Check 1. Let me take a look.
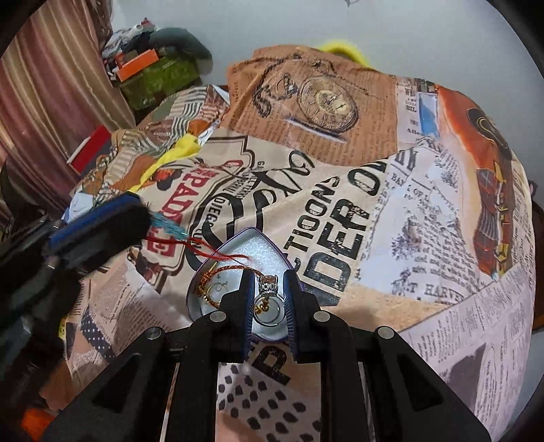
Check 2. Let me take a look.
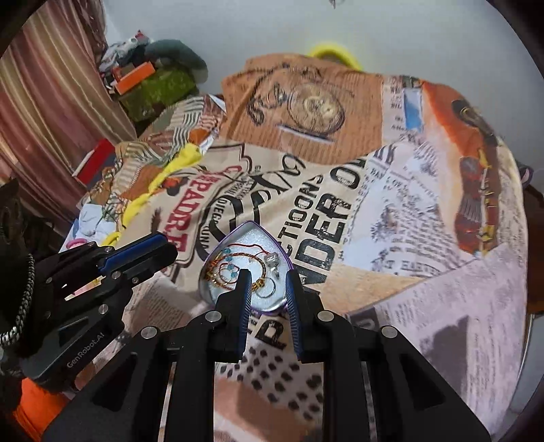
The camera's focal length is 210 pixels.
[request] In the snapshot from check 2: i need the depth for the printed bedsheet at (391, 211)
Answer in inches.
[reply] 8.6 inches.
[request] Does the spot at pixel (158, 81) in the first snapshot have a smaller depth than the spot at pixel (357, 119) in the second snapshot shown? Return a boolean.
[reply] False
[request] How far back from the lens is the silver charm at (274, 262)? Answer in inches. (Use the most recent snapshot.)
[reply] 8.3 inches.
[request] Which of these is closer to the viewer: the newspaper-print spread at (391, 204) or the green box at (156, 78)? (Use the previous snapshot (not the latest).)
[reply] The newspaper-print spread.
